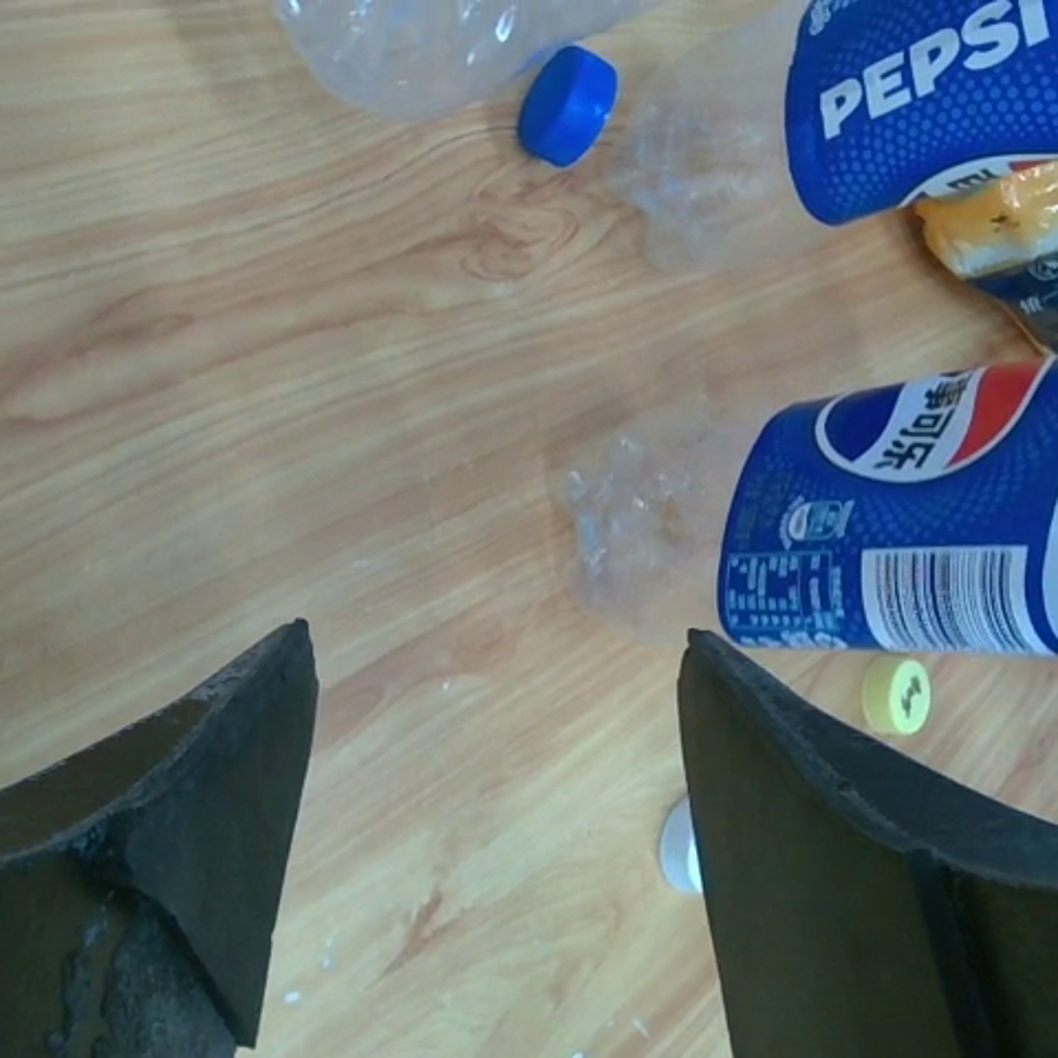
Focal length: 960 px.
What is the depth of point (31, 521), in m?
0.193
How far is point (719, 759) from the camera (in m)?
0.120
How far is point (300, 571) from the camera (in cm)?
22.8
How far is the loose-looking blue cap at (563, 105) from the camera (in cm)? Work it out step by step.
Physical span ~ 2.3 cm
Opposite edges: (530, 88), (605, 126)
Span in the image = sqrt((605 - 530)**2 + (126 - 88)**2) = 84 px
Distance = focal length * physical span / span in the image = 960 * 2.3 / 84 = 26.3 cm
